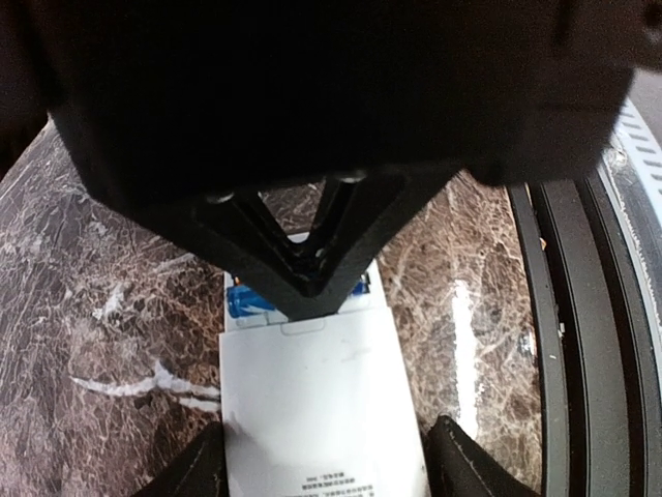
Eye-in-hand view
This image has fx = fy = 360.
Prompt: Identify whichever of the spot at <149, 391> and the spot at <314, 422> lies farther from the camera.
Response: the spot at <149, 391>

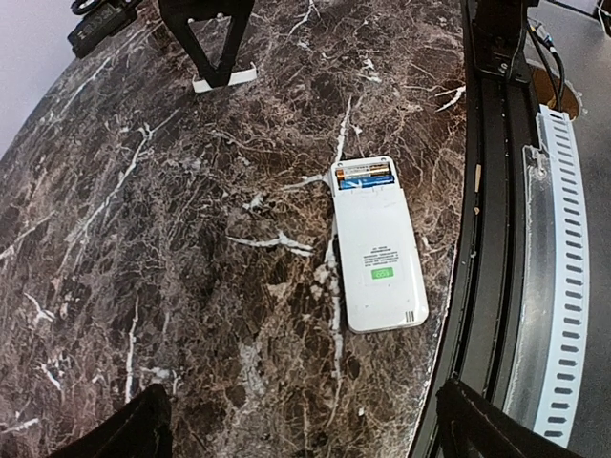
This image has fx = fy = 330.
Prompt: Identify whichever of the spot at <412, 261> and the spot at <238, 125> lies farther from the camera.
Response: the spot at <238, 125>

